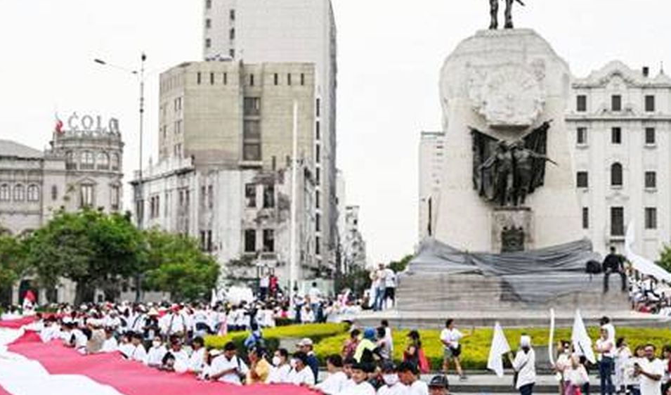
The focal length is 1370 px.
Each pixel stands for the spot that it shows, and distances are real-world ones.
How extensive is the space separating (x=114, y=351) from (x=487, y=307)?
1203cm

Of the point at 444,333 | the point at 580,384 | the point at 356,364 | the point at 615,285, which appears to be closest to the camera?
the point at 356,364

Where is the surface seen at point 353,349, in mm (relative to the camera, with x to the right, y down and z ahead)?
(334, 2777, 24922)

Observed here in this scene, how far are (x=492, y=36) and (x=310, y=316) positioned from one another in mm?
15531

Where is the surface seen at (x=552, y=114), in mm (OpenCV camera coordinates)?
(6104, -2323, 38177)

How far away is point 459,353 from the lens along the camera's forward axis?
2971 cm

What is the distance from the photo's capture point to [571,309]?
35.7 m

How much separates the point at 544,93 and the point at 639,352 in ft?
62.7

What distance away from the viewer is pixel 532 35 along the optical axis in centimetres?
3855

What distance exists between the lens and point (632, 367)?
21562 millimetres

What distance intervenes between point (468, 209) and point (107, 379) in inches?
708

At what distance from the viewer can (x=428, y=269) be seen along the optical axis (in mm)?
37290

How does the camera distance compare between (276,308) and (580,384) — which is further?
(276,308)

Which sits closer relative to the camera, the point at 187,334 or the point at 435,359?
the point at 435,359

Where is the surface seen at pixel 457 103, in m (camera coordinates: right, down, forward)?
(3.44, -2.65, 38.52)

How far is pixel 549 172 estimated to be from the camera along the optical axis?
38051mm

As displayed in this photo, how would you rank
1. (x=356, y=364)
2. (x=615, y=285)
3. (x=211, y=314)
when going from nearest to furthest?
(x=356, y=364) < (x=615, y=285) < (x=211, y=314)

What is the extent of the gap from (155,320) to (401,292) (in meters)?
8.99

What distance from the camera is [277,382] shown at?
1892cm

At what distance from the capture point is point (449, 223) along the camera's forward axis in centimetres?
3814

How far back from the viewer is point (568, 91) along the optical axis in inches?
1554

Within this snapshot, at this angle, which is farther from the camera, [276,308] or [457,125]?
[276,308]

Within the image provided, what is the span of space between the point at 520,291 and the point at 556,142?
4768 millimetres
